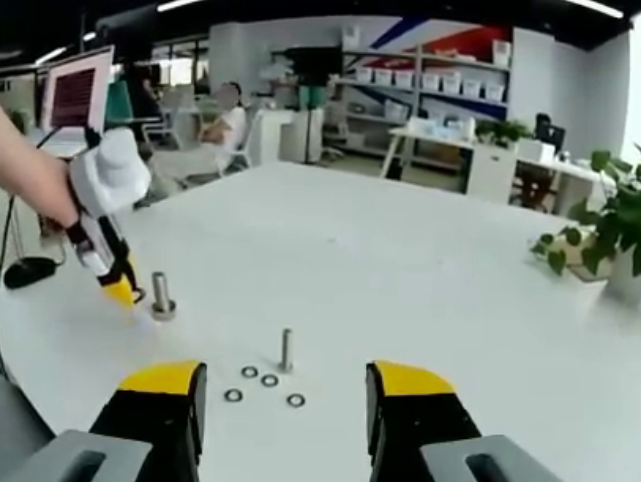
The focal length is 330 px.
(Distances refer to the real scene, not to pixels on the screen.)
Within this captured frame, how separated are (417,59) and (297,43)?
2163 mm

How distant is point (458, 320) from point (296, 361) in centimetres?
25.2

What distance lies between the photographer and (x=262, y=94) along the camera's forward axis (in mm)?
5571

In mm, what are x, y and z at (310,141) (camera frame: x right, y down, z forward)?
(-111, -1234, 4028)

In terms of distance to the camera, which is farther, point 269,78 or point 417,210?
point 269,78

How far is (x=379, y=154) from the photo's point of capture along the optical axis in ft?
17.194

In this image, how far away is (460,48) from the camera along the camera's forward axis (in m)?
4.265

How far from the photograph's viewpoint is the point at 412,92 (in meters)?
4.699

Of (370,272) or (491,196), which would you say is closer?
(370,272)

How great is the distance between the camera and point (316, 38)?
5049mm

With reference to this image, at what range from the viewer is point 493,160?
2519 millimetres

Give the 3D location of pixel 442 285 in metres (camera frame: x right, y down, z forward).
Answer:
(0.213, 0.078, 0.550)

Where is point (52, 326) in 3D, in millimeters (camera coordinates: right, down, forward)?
(-360, 128, 338)

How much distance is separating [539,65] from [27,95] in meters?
8.438

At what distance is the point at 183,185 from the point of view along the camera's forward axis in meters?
2.287

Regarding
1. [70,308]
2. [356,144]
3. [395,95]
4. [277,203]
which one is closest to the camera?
[70,308]

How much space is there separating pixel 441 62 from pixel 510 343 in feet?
17.001

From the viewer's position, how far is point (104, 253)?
282 millimetres

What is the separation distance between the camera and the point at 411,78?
15.147ft

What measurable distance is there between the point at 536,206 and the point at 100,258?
3941 mm

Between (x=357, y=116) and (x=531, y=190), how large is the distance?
3057 millimetres

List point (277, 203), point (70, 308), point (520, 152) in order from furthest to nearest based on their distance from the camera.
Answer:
point (520, 152), point (277, 203), point (70, 308)

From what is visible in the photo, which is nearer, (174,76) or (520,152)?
(520,152)
